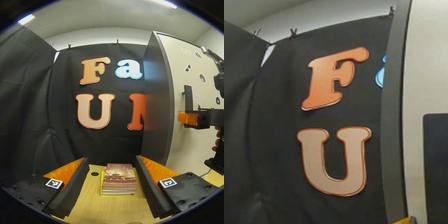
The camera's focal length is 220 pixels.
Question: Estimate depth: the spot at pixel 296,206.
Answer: 37.8 inches

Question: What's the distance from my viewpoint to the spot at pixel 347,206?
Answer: 31.8 inches

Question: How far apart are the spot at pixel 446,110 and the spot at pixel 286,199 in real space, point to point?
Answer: 41.2 inches

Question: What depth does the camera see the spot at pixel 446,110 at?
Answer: 5.9 inches

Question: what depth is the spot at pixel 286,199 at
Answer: 39.5 inches

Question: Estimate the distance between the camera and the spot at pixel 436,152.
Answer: 5.7 inches

